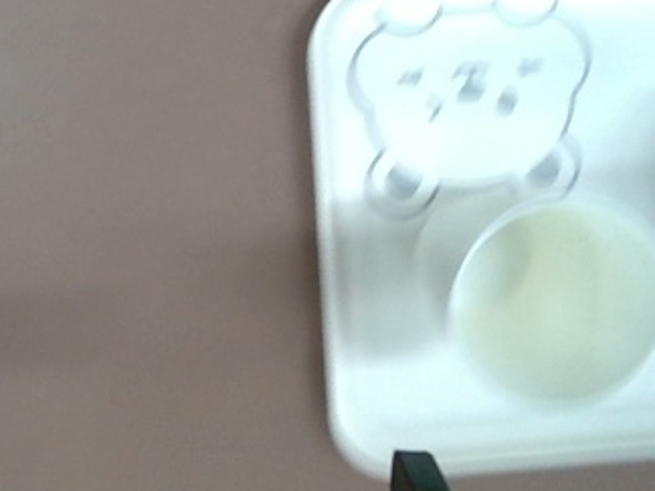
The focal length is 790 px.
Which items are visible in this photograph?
The photograph shows a white tray with an animal face design, a round container on the tray, a brown surface, and a dark tip at the bottom edge.
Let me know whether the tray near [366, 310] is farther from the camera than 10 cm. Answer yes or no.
Yes.
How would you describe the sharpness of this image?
The image is noticeably blurry, with soft edges throughout.
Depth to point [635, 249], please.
37.4 cm.
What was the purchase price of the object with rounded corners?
The photograph does not reveal its purchase price, so this cannot be determined.
